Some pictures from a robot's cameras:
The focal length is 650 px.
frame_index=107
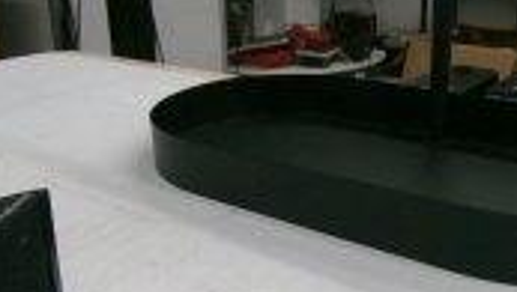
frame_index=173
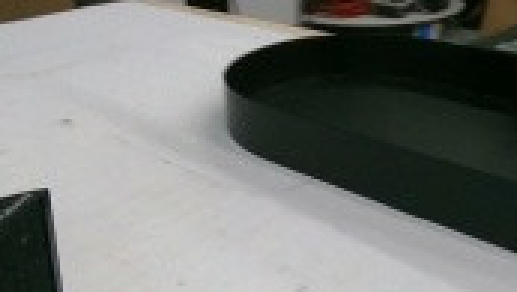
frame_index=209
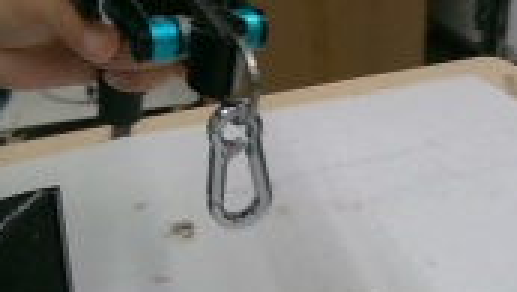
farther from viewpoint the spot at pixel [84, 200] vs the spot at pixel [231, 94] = The spot at pixel [84, 200]
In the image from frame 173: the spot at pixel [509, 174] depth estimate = 307 millimetres
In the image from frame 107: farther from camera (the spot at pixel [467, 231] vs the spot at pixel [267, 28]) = The spot at pixel [267, 28]
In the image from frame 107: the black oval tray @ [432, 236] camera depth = 258 millimetres
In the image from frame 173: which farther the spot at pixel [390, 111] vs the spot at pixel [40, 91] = The spot at pixel [40, 91]
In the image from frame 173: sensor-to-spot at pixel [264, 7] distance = 2789 millimetres
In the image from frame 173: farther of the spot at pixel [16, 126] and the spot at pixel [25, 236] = The spot at pixel [16, 126]
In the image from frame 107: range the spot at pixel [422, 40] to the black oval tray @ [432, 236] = 2568 millimetres
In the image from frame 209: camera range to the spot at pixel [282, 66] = 2124 millimetres
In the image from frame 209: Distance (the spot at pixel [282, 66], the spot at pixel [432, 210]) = 1697 millimetres
